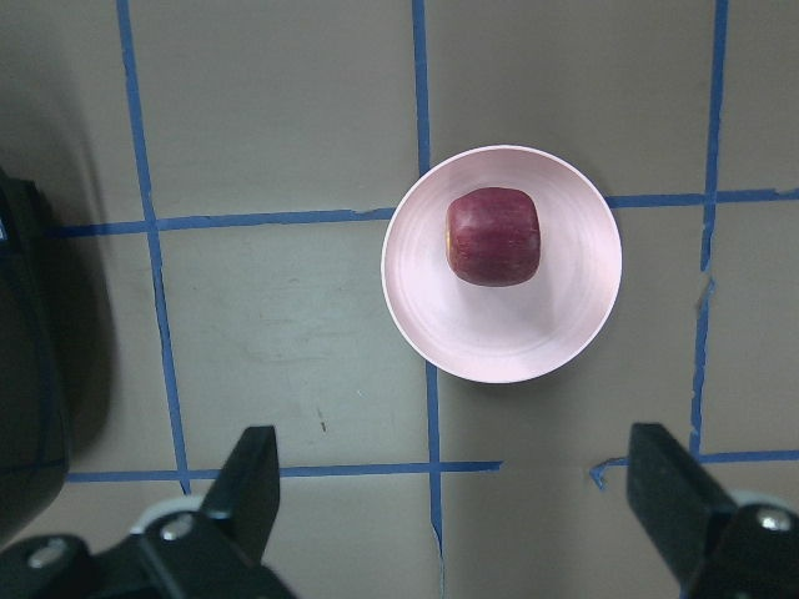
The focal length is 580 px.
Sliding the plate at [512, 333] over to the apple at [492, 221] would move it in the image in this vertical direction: up.
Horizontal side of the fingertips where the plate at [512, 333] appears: right
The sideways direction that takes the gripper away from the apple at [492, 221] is left.
